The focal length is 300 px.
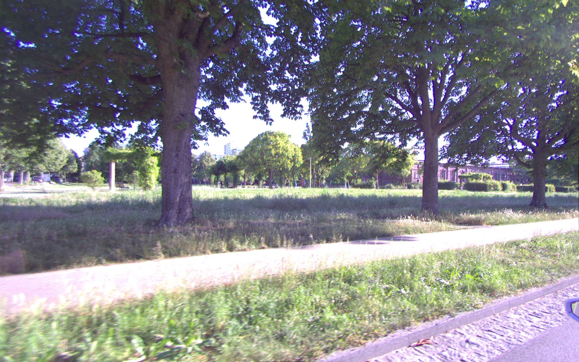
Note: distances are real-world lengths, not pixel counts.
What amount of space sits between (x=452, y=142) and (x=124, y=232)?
59.7ft

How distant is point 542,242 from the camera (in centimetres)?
746

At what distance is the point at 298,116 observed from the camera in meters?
10.1

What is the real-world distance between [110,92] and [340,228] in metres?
6.12

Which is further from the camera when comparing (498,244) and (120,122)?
(120,122)

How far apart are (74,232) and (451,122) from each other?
1310 cm

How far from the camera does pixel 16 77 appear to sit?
6154mm

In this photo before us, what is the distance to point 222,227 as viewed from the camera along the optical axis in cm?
716

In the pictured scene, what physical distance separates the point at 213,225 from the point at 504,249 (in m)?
6.57

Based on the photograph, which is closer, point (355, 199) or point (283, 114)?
point (283, 114)

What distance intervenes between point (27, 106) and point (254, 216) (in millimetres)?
5951

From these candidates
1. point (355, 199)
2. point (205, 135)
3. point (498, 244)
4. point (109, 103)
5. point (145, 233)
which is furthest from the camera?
point (355, 199)

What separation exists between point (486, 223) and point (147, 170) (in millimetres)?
24036

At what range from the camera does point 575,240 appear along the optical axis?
313 inches

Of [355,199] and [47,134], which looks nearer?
[47,134]

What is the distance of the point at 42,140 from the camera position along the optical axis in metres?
8.48

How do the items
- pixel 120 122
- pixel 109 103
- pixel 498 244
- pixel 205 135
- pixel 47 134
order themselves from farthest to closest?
pixel 205 135
pixel 120 122
pixel 47 134
pixel 109 103
pixel 498 244

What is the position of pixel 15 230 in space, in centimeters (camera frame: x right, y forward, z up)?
(-559, 601, -92)

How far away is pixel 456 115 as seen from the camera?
47.0 ft

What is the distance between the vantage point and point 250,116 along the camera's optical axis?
9984 mm

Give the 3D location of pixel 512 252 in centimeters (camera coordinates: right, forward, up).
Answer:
(467, 628, -140)

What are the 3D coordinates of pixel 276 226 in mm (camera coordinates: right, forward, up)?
(-390, 7696, -1085)

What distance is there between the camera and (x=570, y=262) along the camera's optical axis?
18.7ft
